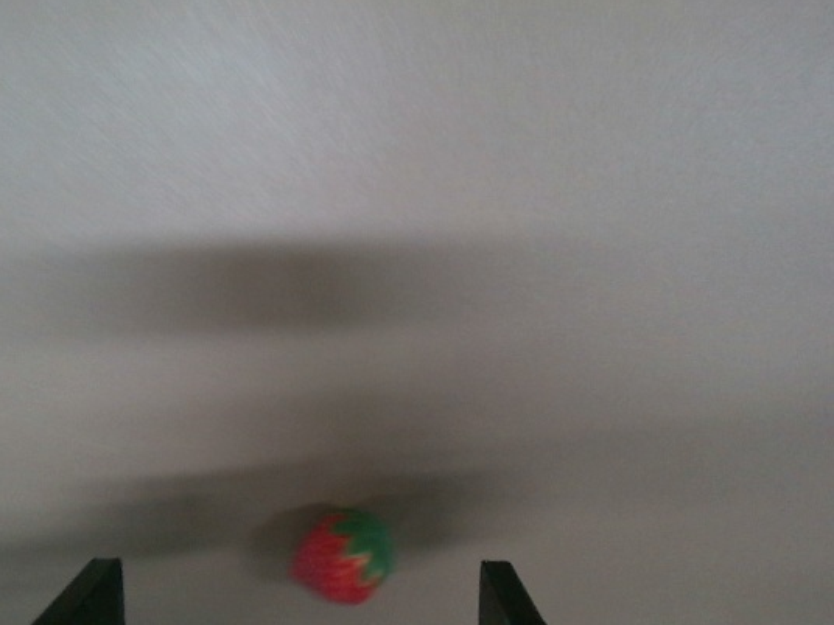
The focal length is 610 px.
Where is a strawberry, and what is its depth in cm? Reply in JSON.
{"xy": [341, 563], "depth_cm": 19.9}
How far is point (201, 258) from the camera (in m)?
0.19
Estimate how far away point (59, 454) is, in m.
0.20
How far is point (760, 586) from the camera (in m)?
0.26
